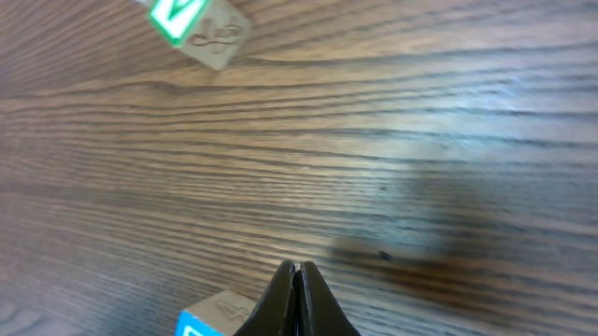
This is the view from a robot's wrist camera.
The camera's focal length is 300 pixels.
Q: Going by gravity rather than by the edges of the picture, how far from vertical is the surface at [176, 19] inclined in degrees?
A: ~86 degrees
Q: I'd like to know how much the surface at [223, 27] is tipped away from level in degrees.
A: ~86 degrees
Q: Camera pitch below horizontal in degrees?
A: ~65 degrees
